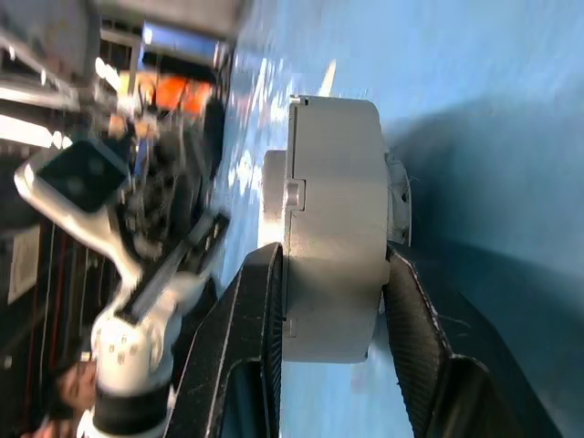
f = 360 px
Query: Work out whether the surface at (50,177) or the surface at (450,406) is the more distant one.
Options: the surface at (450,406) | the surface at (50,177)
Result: the surface at (50,177)
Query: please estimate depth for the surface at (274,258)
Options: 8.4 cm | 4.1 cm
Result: 8.4 cm
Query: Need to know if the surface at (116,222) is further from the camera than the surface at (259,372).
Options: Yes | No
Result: Yes
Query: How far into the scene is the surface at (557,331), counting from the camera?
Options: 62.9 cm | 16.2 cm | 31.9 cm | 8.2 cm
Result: 8.2 cm
